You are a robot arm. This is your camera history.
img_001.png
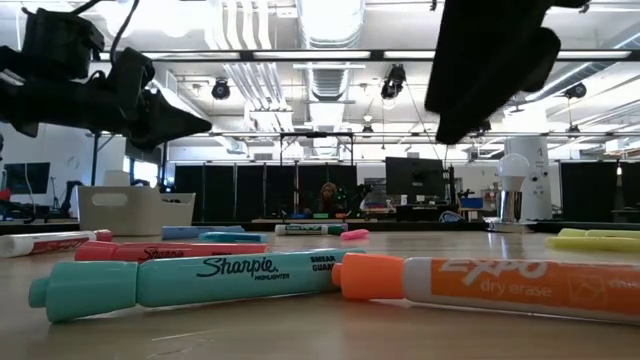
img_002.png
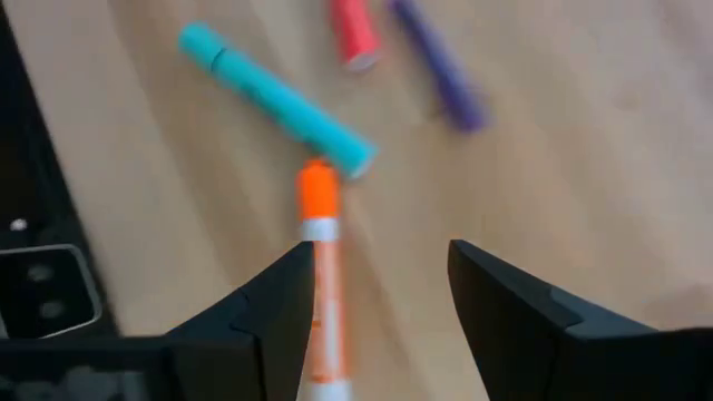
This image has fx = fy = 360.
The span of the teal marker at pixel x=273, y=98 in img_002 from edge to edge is 18 millimeters.
